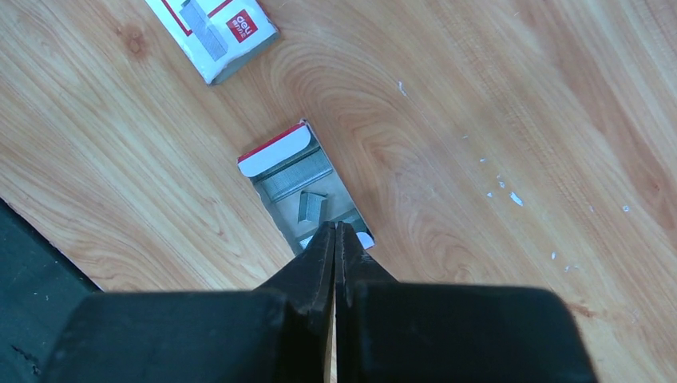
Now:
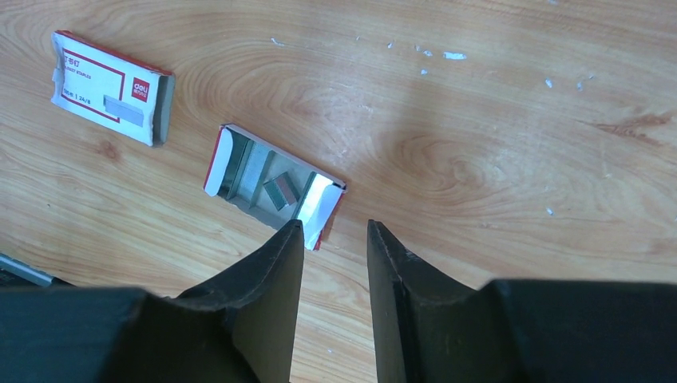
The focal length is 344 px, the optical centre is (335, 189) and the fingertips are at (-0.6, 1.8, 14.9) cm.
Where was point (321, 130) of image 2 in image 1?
[383, 182]
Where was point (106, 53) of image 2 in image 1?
out of view
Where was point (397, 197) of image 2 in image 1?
[403, 267]
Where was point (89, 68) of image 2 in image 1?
out of view
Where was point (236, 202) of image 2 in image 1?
[258, 189]
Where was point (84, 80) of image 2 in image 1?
out of view
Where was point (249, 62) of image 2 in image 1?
[365, 84]
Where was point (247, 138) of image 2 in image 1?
[317, 146]
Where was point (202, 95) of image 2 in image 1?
[295, 73]
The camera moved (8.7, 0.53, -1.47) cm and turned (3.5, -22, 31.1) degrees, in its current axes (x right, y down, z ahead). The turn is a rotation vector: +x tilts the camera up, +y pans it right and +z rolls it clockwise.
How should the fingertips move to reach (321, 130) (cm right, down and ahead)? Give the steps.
Same point in image 1: (383, 182)
Lens distortion: small
Corrected for the turn = (383, 182) rotated by (-3.5, 22, -31.1) degrees = (519, 137)
Shift in x = 519 - 321 = 198 px
Pixels from centre = 519 - 335 = 184 px
Depth = (focal length * move right - pixels from centre * move ahead) / shift = (344 * 8.7 - 184 * (-1.47)) / 198 = (2992.8 - (-270.48)) / 198 = 3263.28 / 198 = 16.5 cm
Right of the camera = (x - centre x) * depth / focal length = (321 - 335) * 16.5 / 344 = -0.7 cm
Down from the camera = (y - centre y) * depth / focal length = (130 - 189) * 16.5 / 344 = -2.8 cm
From the fingertips = (right, down, depth) - fingertips = (-0.7, -2.8, 16.5) - (-0.6, 1.8, 14.9) = (-0.1, -4.6, 1.6) cm
Would closing now pinch that exact spot? no
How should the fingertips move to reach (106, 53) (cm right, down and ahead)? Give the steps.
Same point in image 1: out of view, so can't triangulate
Depth ~ 17.3 cm
Right of the camera ~ -11.7 cm
Down from the camera ~ -7.0 cm
From the fingertips = (right, down, depth) - fingertips = (-11.7, -7.0, 17.3) - (-0.6, 1.8, 14.9) = (-11.1, -8.8, 2.4) cm
Would closing now pinch that exact spot? no
